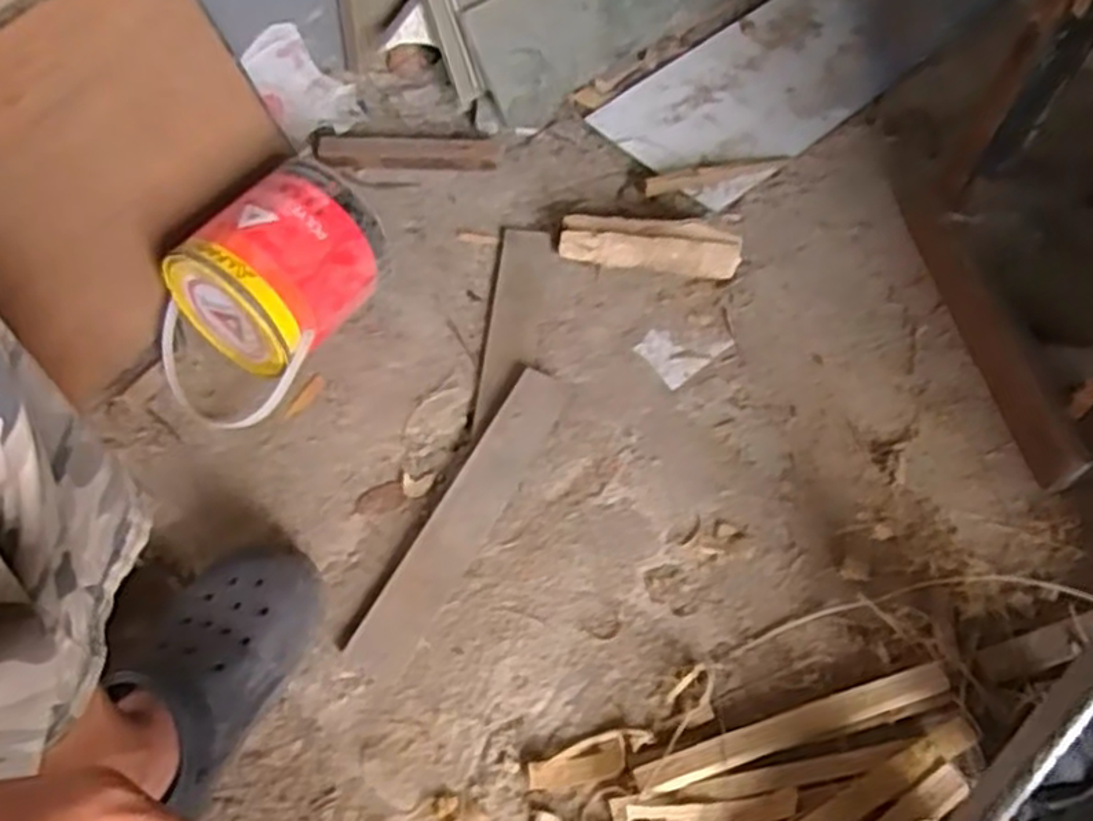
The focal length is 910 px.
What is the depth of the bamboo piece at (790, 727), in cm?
73.3
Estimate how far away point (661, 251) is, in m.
0.985
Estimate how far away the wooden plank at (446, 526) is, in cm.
83.3
